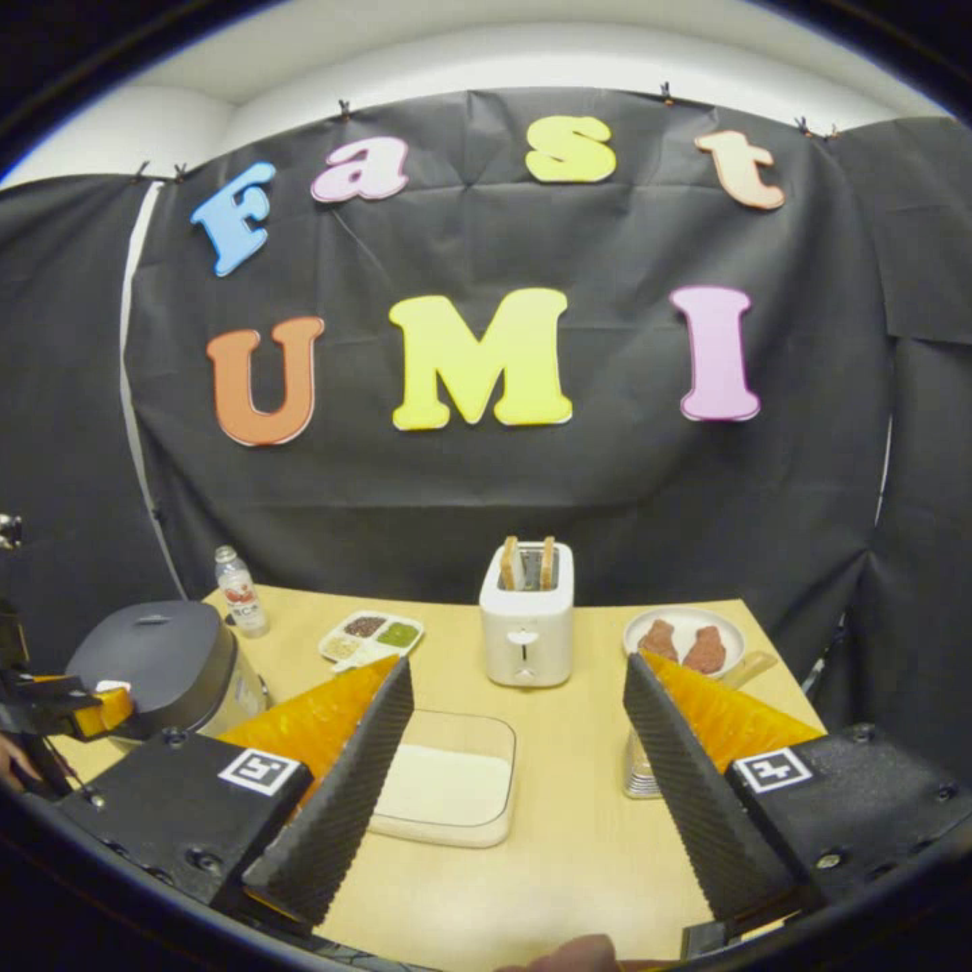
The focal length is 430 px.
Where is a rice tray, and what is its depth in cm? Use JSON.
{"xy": [448, 783], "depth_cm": 37.9}
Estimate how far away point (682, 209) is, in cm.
70.8
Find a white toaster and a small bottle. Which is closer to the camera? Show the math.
White toaster: at (527, 614), depth ≈ 53.8 cm
Small bottle: at (239, 591), depth ≈ 64.2 cm
Comparison: 53.8 < 64.2
Answer: white toaster
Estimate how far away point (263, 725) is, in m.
0.085
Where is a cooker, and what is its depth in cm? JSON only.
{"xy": [164, 664], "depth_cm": 32.3}
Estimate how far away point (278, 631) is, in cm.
71.2
